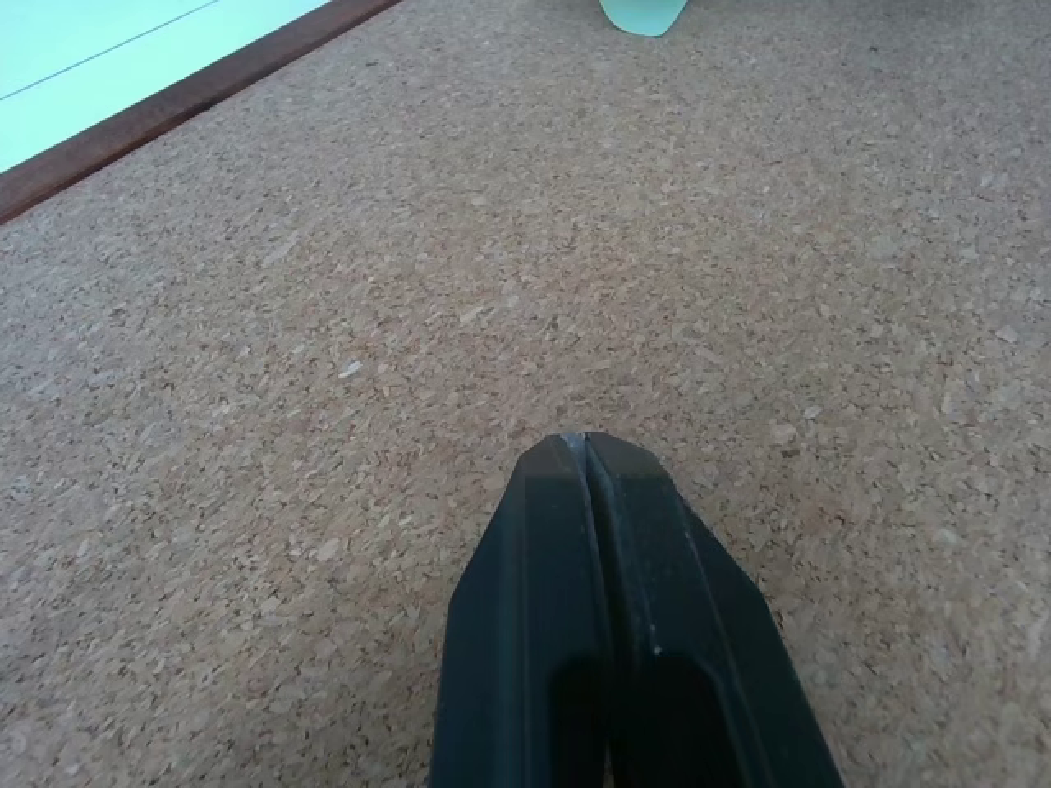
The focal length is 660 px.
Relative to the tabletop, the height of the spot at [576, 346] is 0 millimetres.
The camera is 95 millimetres above the tabletop.
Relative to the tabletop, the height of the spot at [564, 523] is 26 millimetres.
